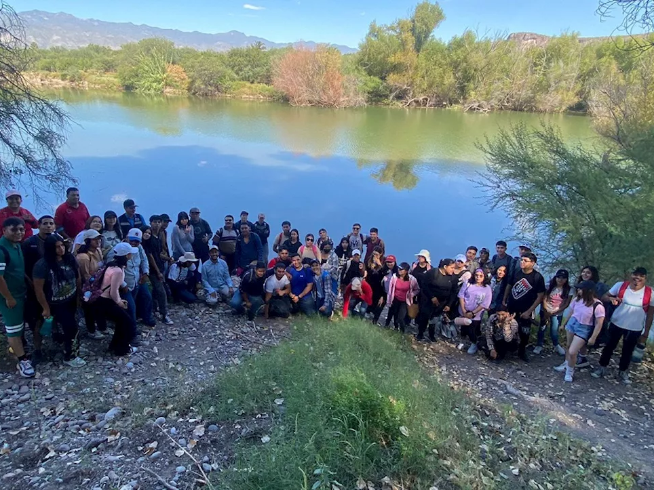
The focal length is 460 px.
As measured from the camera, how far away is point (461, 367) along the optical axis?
6.50 m

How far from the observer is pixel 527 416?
4.67 meters

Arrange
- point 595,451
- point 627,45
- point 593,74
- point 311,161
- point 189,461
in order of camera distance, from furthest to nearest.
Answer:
point 593,74, point 311,161, point 627,45, point 595,451, point 189,461

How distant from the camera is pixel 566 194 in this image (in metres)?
10.5

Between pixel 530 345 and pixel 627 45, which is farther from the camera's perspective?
pixel 530 345

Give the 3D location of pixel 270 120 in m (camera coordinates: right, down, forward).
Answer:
(-4.43, -9.66, 35.52)

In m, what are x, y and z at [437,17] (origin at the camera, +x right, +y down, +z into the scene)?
(12.41, -25.89, 53.26)

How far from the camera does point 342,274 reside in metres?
8.37

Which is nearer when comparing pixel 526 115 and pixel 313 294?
pixel 313 294

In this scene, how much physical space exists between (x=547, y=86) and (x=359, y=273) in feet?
145

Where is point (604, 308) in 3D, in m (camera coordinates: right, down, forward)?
(3.48, 0.80, 6.03)

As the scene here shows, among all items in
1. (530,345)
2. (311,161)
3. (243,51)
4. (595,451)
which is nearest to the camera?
(595,451)

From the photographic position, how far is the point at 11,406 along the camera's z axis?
13.7 ft

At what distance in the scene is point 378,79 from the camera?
49.3 metres

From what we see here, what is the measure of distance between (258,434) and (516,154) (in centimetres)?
984

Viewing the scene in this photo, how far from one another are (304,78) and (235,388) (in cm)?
4439

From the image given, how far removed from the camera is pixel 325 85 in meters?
45.1

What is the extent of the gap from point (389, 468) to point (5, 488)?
8.81 ft

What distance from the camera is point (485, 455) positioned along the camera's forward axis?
3.72 metres

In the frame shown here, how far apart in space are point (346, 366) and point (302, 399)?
2.55ft

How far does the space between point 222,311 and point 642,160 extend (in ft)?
28.7

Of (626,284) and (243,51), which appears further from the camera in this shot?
(243,51)

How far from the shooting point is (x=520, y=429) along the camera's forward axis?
4197mm
